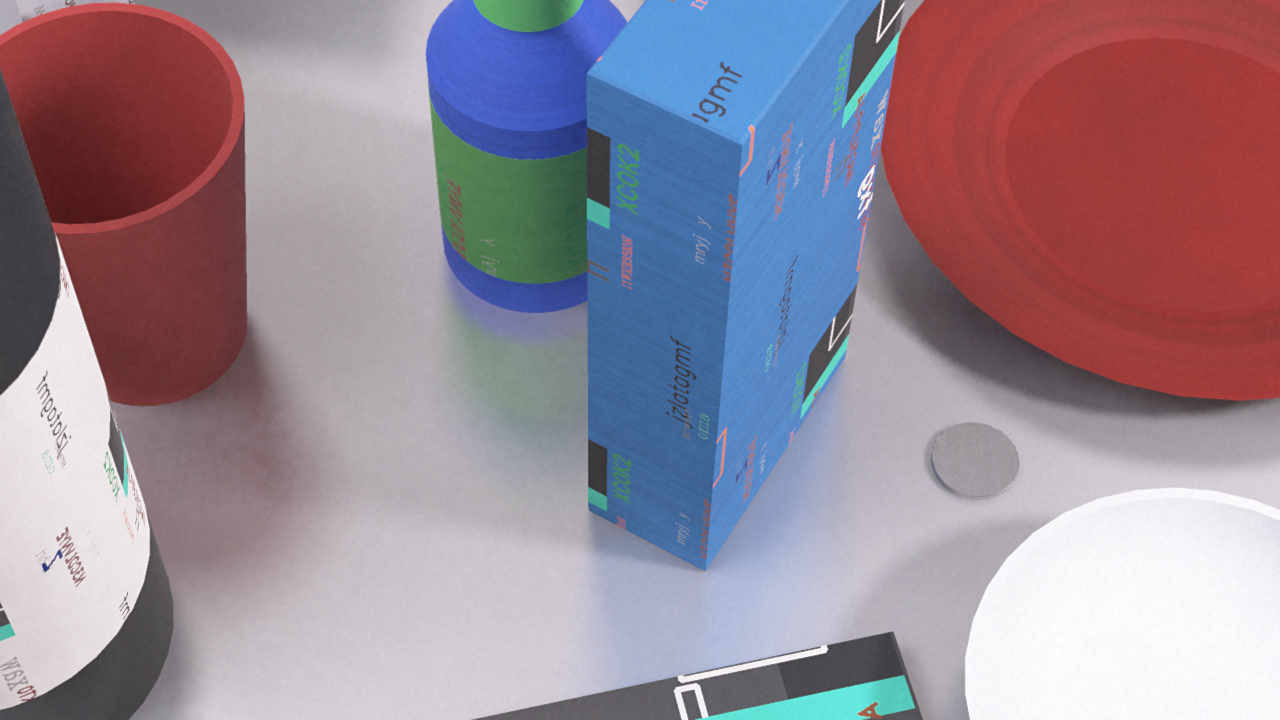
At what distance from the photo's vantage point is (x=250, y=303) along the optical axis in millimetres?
662

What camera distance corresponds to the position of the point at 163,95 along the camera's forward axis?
0.617 metres

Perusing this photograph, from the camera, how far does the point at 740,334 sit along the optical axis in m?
0.531

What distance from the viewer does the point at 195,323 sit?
612 millimetres

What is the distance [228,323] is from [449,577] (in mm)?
96

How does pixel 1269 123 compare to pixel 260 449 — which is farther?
pixel 1269 123

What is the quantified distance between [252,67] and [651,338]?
0.234 meters

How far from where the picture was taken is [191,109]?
615 mm

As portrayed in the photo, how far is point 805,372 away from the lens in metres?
0.614

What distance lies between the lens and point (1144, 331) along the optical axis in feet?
2.130

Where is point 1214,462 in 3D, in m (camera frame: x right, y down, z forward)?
(0.164, 0.029, 0.637)

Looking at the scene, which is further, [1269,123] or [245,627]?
[1269,123]

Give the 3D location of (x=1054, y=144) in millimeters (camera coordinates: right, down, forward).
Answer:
(129, -67, 696)

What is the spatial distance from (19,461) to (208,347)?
15.3 centimetres

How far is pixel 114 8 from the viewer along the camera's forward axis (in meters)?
0.596

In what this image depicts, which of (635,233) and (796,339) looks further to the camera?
(796,339)

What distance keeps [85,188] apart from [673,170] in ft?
0.750
